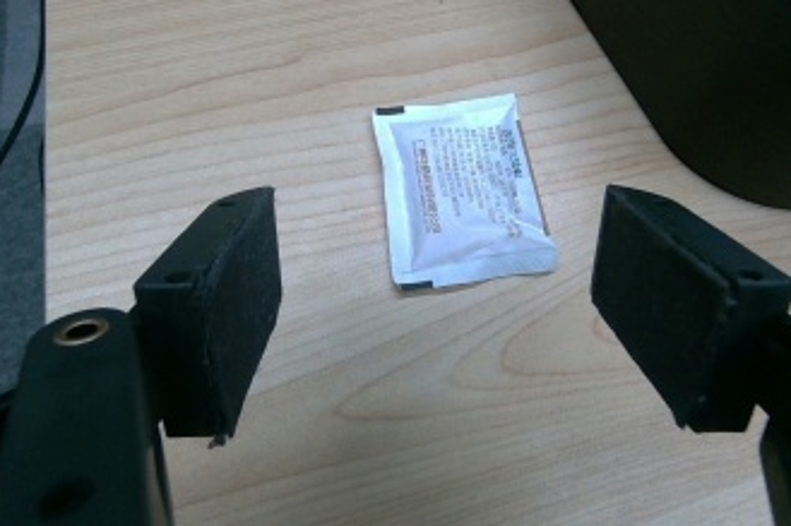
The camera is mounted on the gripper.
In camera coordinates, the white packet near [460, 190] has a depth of 16.7 cm.
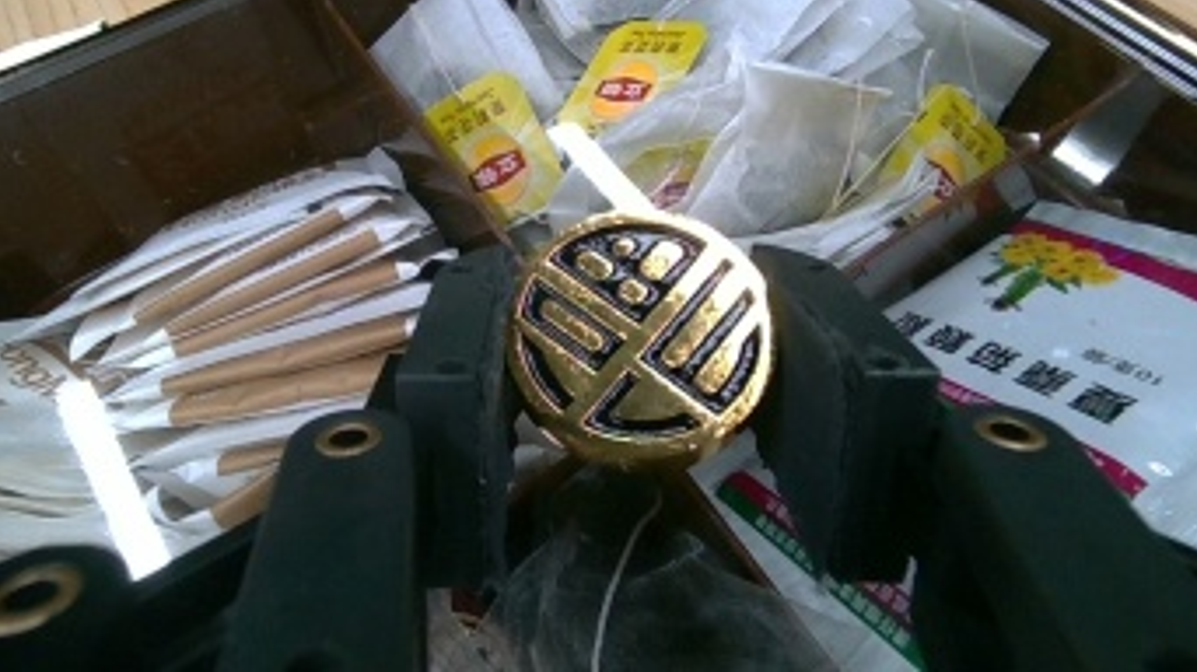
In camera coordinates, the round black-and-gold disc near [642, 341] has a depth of 8.7 cm.
